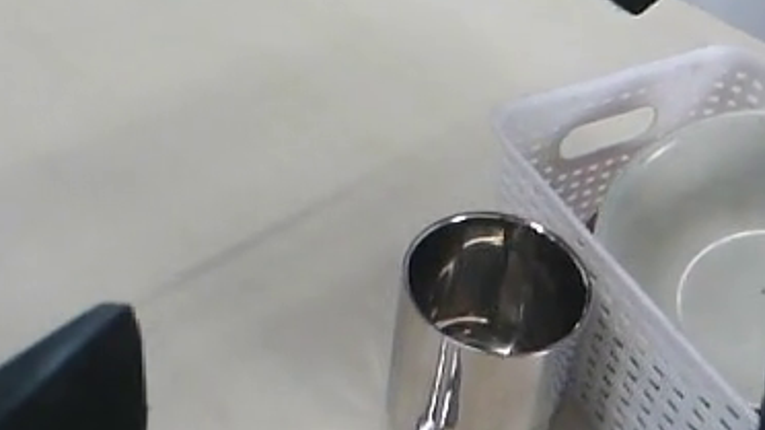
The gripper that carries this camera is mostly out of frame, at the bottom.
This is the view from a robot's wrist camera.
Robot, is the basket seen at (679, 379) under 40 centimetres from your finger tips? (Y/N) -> Y.
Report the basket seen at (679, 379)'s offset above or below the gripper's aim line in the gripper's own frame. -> Down 12.0 centimetres.
